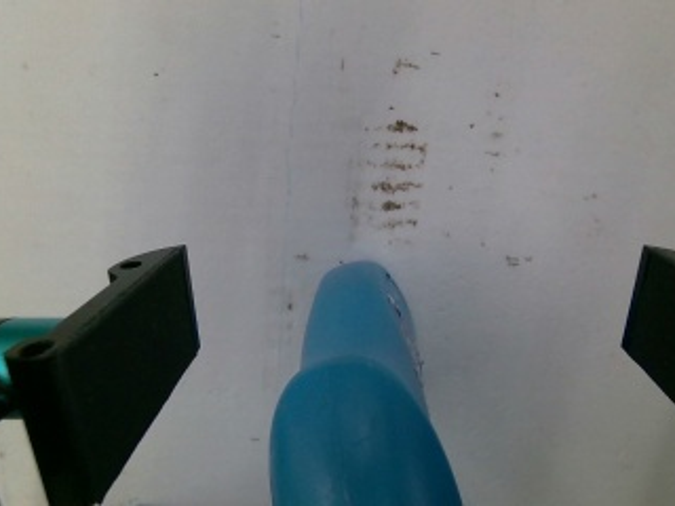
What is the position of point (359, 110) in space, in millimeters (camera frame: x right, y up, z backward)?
(13, 79, -254)

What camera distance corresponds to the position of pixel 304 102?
25.4 cm

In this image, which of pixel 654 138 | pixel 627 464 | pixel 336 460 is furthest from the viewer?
pixel 627 464

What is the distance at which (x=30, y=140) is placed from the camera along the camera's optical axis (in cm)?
26.7

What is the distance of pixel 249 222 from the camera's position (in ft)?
0.886

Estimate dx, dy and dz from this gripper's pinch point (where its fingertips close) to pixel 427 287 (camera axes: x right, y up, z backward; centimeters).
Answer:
(3.7, -1.3, -16.0)

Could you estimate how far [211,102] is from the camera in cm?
25.7

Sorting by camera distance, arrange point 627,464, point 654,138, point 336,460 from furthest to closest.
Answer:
point 627,464 → point 654,138 → point 336,460

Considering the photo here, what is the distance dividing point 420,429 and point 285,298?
0.166 meters

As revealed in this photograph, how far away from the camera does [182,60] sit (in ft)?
0.834

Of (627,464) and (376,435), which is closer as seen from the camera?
(376,435)

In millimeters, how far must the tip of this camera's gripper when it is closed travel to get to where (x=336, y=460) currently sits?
48

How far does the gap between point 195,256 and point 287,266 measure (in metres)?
0.055

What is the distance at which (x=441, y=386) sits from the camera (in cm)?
28.5

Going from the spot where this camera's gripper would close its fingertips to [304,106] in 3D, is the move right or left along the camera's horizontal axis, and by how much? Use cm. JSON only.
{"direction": "left", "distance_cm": 3.5}

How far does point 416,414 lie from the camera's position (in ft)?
0.412

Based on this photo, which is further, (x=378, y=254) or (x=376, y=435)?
(x=378, y=254)

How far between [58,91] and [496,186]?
0.250 metres

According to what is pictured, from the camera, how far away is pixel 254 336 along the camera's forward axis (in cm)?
28.5

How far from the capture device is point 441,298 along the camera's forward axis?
10.78 inches

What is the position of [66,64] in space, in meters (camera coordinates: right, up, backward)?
(-0.147, 0.103, -0.258)

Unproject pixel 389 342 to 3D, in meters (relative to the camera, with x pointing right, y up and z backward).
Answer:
(0.019, -0.032, -0.163)

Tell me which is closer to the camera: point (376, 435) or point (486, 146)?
point (376, 435)

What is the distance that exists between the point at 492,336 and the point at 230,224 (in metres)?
0.171

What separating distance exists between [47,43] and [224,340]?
191mm

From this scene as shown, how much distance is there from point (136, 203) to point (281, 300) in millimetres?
100

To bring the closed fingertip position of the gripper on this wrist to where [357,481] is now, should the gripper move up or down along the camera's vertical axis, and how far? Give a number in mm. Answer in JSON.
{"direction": "down", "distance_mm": 49}
